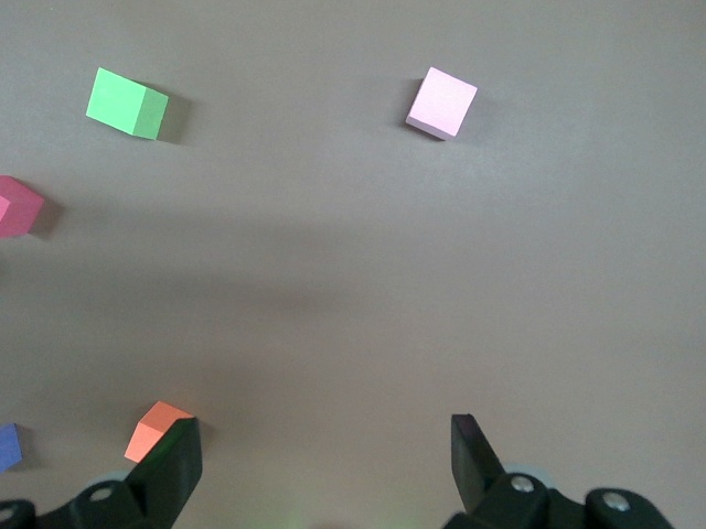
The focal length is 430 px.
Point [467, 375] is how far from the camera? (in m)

0.619 metres

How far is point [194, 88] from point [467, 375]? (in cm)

54.4 centimetres

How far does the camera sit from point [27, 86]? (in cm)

56.8 centimetres

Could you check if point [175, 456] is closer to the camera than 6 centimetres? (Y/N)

N

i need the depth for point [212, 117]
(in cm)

56.2 centimetres

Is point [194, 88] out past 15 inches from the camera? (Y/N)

Y

